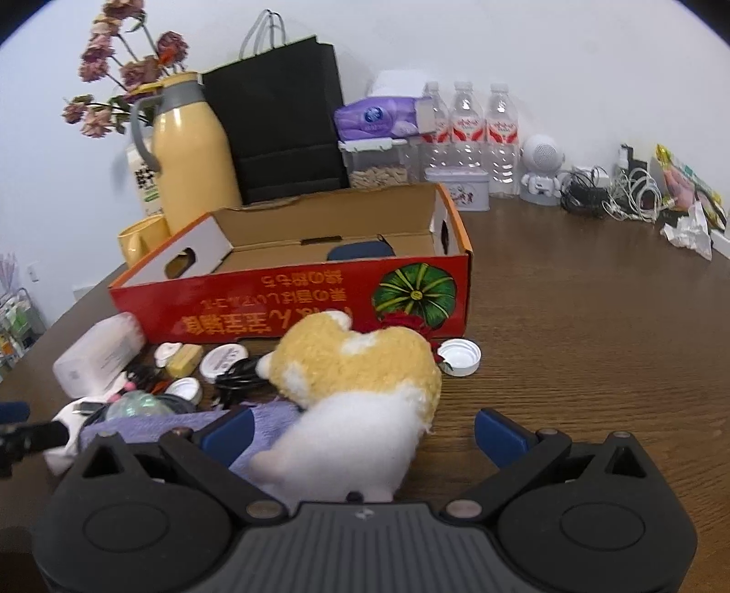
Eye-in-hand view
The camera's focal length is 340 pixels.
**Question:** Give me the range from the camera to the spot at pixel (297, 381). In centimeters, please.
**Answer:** 18.1

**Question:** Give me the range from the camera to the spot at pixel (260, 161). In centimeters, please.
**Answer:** 54.3

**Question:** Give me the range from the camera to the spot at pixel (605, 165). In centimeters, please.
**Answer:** 50.6

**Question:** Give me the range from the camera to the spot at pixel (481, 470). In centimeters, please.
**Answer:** 16.4

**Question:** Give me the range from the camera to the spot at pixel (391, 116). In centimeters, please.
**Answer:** 43.2

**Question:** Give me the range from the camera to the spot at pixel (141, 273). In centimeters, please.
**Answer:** 30.6

